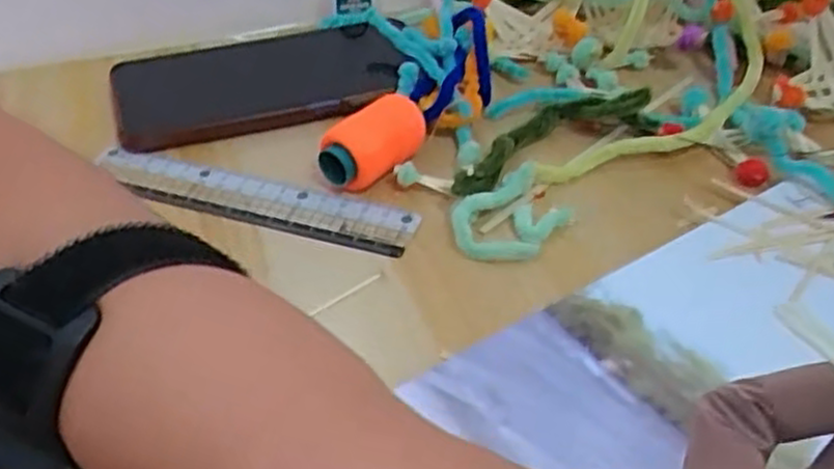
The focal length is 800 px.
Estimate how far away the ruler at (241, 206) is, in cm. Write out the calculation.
Endpoints: (97, 161), (413, 235)
Actual span ≈ 14.6 cm
Span in the image = √((413 − 97)² + (235 − 161)²) = 325 px
Distance = focal length × actual span / span in the image = 800 × 14.6 / 325 = 35.9 cm
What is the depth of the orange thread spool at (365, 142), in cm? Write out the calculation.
Endpoints: (323, 175), (419, 107)
Actual span ≈ 5.4 cm
Span in the image = √((419 − 323)² + (175 − 107)²) = 118 px
Distance = focal length × actual span / span in the image = 800 × 5.4 / 118 = 36.6 cm
